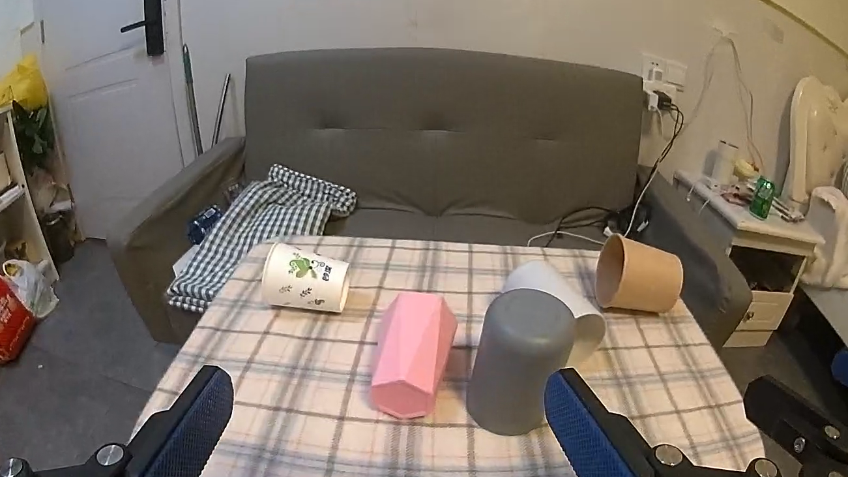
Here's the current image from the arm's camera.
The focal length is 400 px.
Edge to edge, the white cup @ (302, 278) spans 60 mm.
The longest side of the white cup @ (302, 278) is approximately 87 mm.
Looking at the checked cloth @ (291, 202) and the white cup @ (302, 278), the camera sits closer to the white cup.
From the brown paper cup @ (639, 275) to the checked cloth @ (291, 202) it is 850 mm.
The brown paper cup @ (639, 275) is at a depth of 376 mm.
